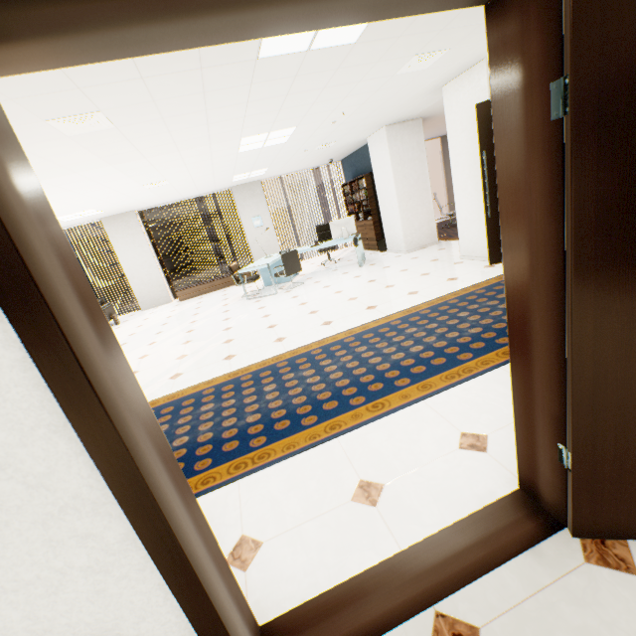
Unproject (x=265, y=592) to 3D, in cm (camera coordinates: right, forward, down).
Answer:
(-25, 151, 130)

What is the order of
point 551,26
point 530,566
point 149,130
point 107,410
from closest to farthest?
1. point 107,410
2. point 551,26
3. point 530,566
4. point 149,130

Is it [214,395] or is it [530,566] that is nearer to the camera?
[530,566]

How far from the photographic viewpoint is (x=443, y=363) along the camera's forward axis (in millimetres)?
2947

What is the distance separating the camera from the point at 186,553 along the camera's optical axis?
922mm

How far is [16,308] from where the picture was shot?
66 cm

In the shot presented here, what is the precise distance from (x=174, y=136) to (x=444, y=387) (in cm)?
458

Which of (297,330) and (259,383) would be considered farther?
(297,330)

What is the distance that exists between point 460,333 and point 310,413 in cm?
185

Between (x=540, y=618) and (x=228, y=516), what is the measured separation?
62.8 inches

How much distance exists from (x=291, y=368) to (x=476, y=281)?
3179 mm

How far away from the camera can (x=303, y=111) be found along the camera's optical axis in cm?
474

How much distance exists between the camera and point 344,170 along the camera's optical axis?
11086 millimetres

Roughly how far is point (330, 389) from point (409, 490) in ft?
4.31

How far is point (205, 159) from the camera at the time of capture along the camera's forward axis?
5.96m

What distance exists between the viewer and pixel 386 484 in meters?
1.90

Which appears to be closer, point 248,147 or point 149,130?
point 149,130

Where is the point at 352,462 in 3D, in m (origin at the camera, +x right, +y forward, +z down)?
(0.23, 2.12, 0.96)

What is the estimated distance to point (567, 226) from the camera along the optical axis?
0.99 metres

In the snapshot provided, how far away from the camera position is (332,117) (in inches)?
216

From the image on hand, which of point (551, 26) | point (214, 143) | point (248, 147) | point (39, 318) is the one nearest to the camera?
point (39, 318)

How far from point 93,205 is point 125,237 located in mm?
2593

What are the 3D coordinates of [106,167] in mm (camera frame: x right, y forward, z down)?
(-3219, 4848, -2295)
